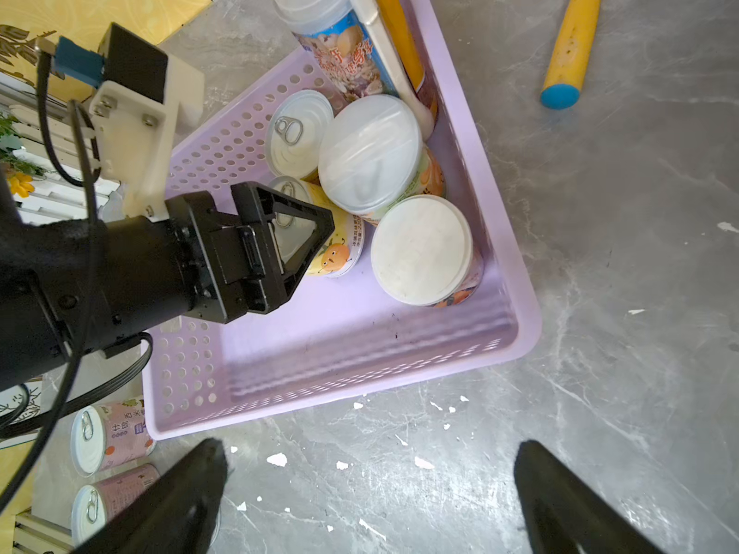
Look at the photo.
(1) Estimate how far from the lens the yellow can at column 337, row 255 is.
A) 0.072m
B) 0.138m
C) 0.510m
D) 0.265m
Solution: D
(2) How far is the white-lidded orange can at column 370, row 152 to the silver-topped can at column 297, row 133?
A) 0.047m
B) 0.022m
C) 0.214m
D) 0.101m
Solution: D
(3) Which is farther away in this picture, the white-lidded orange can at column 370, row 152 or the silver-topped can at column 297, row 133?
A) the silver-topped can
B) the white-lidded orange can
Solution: A
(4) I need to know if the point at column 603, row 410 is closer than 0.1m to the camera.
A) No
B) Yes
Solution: A
